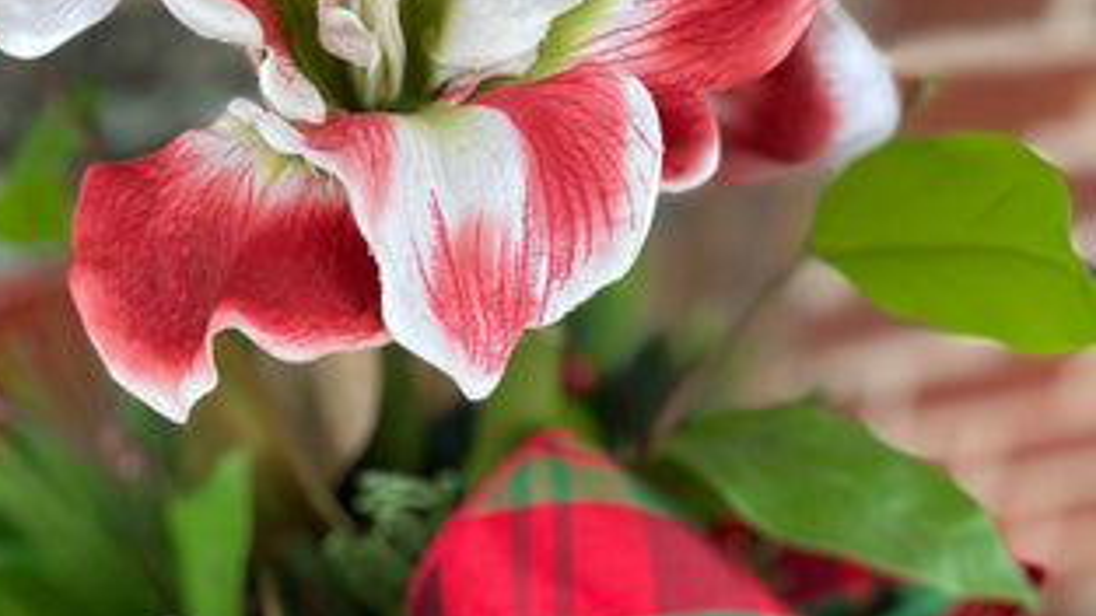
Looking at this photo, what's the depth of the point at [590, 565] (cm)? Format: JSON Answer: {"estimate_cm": 63.3}
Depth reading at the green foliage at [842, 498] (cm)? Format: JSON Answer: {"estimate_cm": 64.4}
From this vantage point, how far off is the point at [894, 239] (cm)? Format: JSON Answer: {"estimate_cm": 62.2}
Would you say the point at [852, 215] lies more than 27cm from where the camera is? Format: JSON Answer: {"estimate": true}
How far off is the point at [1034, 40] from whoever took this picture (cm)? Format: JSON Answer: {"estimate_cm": 109.3}
